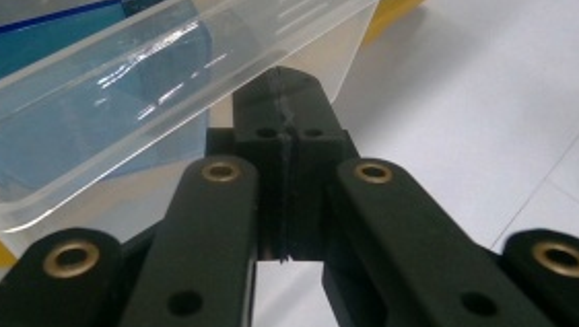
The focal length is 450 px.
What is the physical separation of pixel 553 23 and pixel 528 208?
21.8 cm

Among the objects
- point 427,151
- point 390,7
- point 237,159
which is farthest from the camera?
point 390,7

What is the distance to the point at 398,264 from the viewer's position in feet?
0.21

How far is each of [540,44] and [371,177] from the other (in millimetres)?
396

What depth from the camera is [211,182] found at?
80 millimetres

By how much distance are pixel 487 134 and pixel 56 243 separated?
0.33 metres

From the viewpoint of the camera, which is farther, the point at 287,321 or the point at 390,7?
the point at 390,7

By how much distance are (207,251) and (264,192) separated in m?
0.03

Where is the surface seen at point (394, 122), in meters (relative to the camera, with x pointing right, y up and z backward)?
(0.074, 0.030, -0.327)

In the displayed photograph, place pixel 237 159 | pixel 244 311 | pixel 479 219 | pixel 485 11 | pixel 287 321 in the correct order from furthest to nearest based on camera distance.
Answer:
1. pixel 485 11
2. pixel 479 219
3. pixel 287 321
4. pixel 237 159
5. pixel 244 311

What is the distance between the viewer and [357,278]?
0.08 m

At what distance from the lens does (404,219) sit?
0.238 ft

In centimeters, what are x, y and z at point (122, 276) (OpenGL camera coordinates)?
(-2.4, -1.7, -6.4)

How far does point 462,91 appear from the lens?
1.172 ft

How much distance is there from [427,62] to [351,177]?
1.034 feet

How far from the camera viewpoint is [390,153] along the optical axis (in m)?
0.31

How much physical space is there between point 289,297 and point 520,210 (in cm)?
16.2

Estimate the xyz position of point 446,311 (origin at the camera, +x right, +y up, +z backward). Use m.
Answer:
(0.018, -0.018, -0.056)

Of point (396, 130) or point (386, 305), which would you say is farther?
point (396, 130)

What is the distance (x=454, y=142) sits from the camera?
1.067 feet

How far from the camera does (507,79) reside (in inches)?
14.74

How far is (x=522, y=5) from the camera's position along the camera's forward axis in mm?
438

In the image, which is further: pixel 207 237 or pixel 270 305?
pixel 270 305
